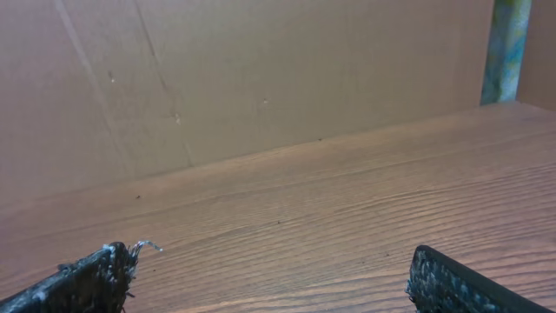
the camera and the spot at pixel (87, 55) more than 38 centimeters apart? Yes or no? Yes.
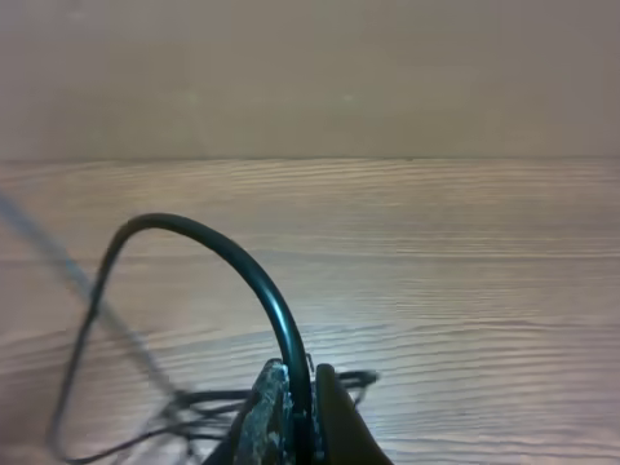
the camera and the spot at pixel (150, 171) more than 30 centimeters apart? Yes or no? Yes.
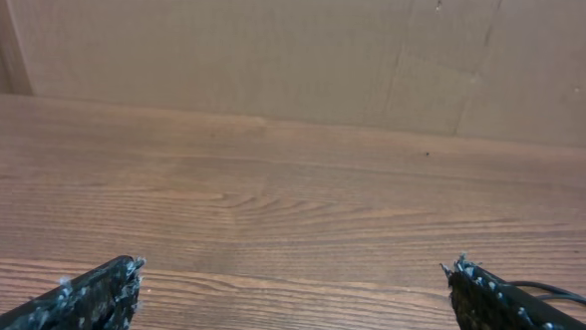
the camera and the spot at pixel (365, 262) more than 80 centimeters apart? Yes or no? No.
